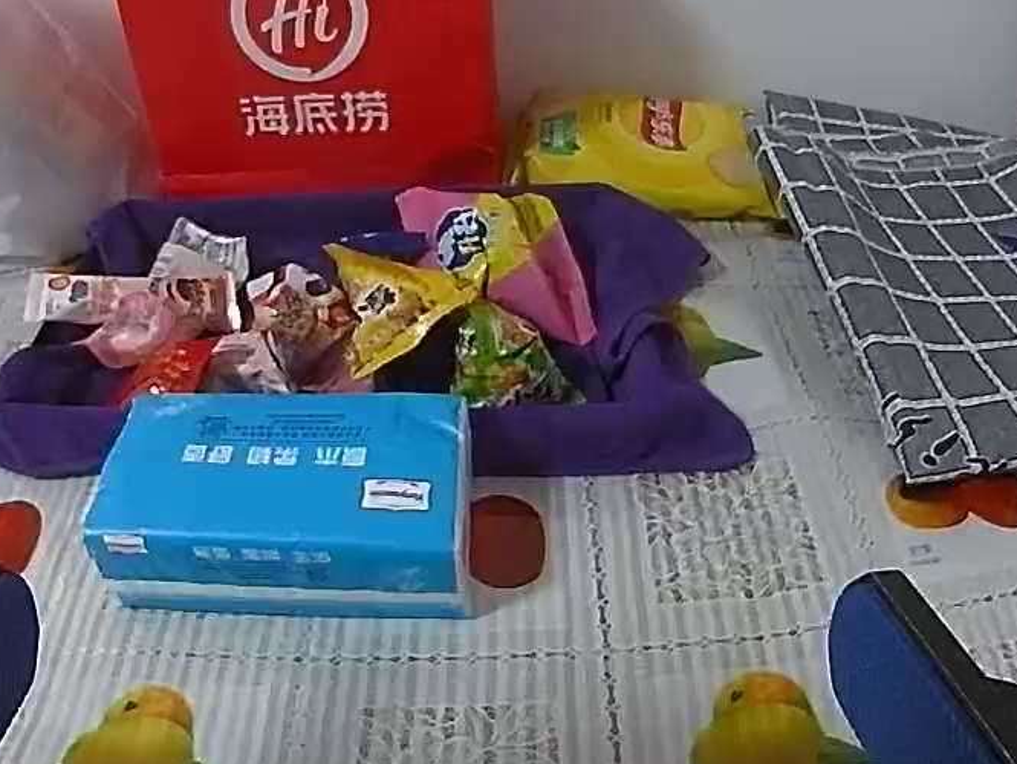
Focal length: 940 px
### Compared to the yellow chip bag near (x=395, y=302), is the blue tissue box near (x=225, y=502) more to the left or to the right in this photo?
Left.

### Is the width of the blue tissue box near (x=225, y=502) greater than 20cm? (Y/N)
N.

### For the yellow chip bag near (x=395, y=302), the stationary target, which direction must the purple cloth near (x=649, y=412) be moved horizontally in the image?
Left.

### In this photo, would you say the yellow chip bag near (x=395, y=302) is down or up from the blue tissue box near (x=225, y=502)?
Up.

